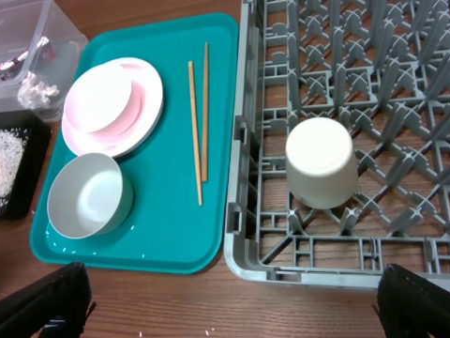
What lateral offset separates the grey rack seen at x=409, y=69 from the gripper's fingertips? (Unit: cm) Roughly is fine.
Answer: Right by 22 cm
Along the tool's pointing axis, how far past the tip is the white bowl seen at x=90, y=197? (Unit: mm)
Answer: 324 mm
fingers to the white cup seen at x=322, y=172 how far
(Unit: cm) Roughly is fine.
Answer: 18 cm
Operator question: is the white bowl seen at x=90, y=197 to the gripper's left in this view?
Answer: Yes
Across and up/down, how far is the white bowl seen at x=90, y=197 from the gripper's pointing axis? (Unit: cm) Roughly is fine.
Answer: Left by 22 cm / down by 16 cm
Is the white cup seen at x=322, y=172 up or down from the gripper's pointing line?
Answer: Down
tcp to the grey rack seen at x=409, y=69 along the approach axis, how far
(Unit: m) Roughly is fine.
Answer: 0.32 m
